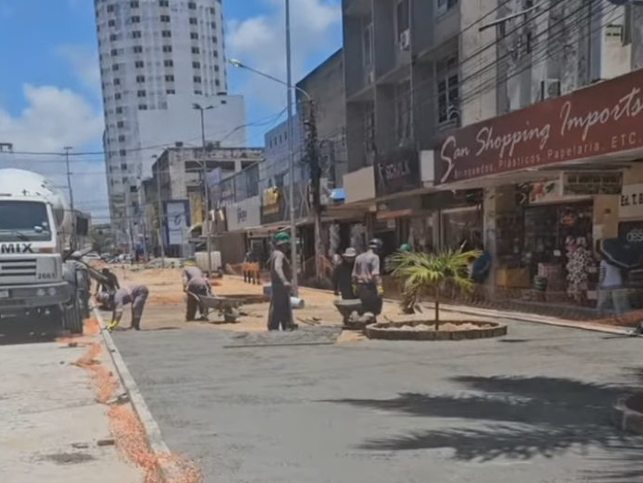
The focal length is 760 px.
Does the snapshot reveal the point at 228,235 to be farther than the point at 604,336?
Yes

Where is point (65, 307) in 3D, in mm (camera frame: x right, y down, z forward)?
(-5638, 1465, 16775)

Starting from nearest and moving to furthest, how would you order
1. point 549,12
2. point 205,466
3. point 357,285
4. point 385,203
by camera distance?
point 205,466, point 357,285, point 549,12, point 385,203

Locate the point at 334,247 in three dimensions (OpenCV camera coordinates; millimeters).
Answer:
(612, 261, 35872)

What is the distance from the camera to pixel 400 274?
13.8 meters

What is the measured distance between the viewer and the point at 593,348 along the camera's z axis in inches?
444

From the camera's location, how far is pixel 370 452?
5.95 metres

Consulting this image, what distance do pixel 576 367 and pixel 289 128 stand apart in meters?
18.5

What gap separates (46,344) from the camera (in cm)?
1538

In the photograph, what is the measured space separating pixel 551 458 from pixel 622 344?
6690 mm

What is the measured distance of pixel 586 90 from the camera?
45.8 ft

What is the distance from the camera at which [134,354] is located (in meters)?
12.5

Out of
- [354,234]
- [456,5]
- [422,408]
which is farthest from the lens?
[354,234]

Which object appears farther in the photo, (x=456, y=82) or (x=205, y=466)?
(x=456, y=82)

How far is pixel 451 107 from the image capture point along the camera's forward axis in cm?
2322

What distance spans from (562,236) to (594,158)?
480 centimetres

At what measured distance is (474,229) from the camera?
2241cm

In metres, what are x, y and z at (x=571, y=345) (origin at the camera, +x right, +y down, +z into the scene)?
(3.87, 1.61, 11.73)

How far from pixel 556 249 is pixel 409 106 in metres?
9.51

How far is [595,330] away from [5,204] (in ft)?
38.6

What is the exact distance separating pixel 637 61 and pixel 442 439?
11.7m

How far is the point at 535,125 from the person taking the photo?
51.4 feet

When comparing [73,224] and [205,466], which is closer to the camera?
[205,466]
